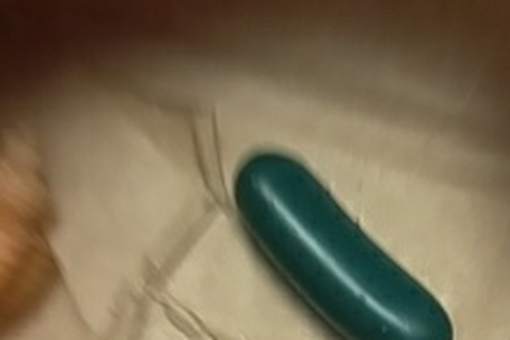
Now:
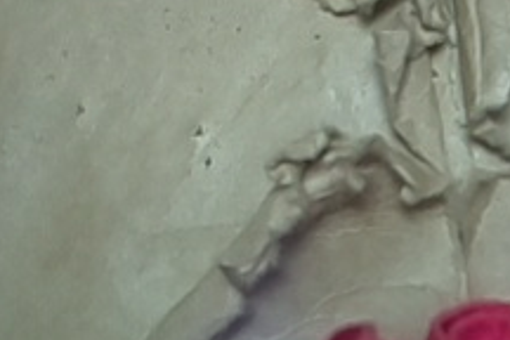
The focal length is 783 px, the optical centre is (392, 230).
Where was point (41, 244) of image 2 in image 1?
out of view
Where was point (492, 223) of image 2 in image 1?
out of view
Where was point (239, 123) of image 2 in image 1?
out of view
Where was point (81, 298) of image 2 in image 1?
out of view
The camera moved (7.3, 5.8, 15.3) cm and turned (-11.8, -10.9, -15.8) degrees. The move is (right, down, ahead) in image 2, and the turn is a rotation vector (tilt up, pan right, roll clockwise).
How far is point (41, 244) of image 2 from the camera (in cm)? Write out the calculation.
In image 1: out of view, so can't triangulate
Estimated depth ~ 10.1 cm
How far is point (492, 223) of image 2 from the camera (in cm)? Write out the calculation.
In image 1: out of view, so can't triangulate
Estimated depth ~ 9.8 cm
